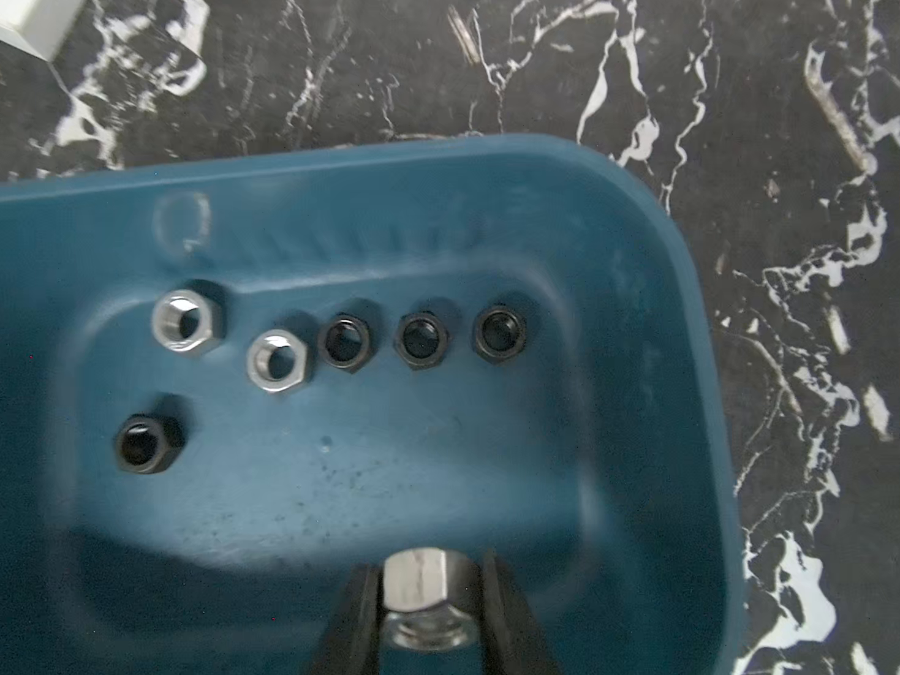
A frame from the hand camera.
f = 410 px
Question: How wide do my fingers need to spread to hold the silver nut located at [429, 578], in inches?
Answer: Around 0.8 in across.

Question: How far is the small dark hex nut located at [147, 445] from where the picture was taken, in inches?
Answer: Its depth is about 6.6 in.

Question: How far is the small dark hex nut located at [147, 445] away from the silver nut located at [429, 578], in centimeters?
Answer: Roughly 14.4 cm in a straight line.

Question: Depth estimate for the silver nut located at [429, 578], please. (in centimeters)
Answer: Approximately 7.9 cm.

